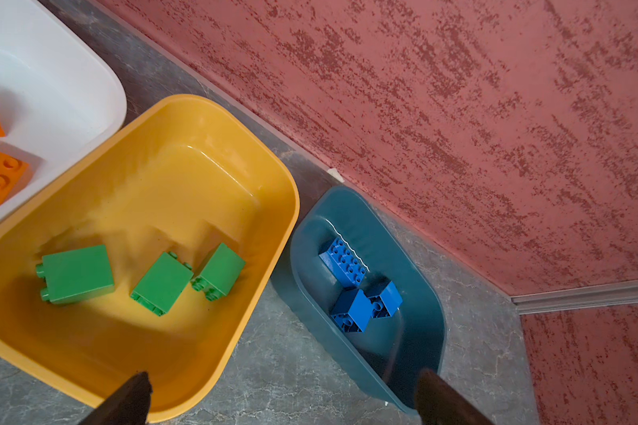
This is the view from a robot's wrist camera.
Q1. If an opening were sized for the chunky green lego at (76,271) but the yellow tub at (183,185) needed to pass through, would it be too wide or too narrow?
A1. too narrow

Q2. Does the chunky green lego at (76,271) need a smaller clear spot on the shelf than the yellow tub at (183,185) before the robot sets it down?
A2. yes

